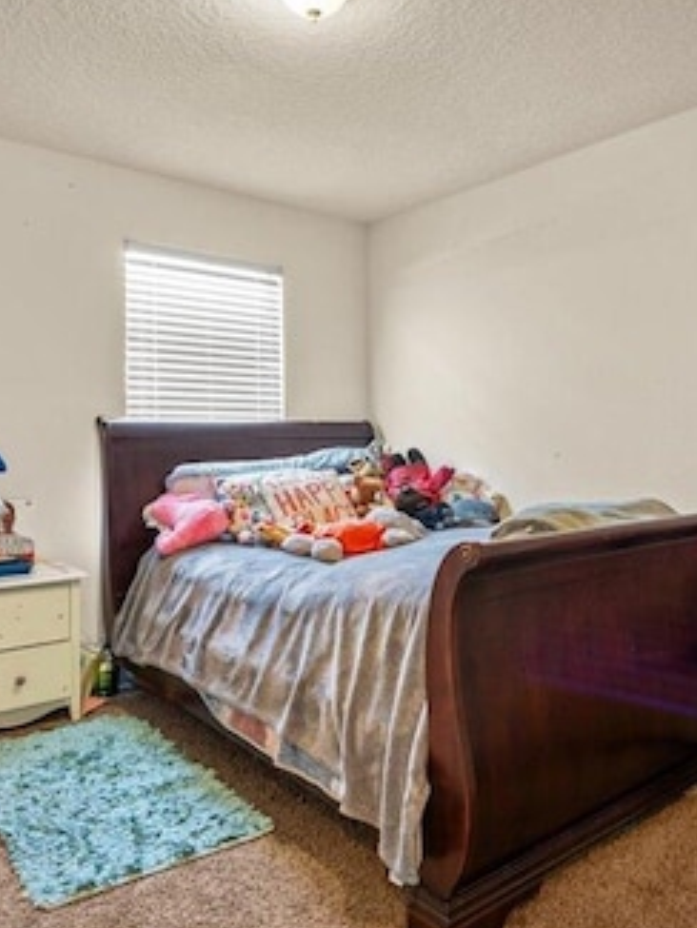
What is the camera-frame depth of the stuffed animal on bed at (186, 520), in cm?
330.3
